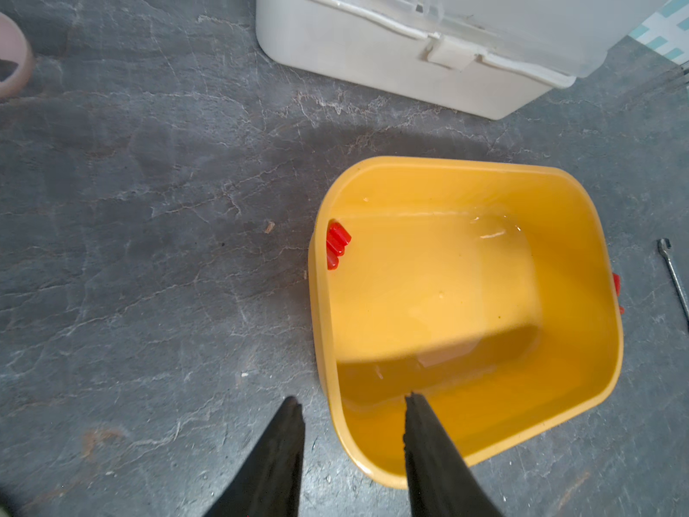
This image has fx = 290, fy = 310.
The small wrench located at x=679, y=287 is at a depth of 392 mm.
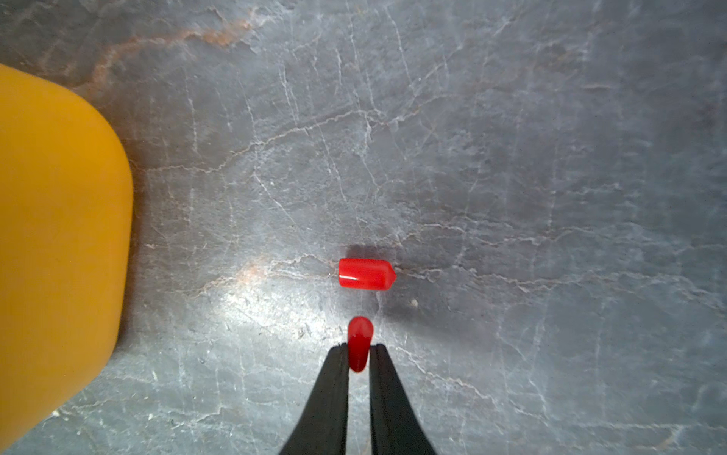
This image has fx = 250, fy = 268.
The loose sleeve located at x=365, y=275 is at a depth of 106 mm.
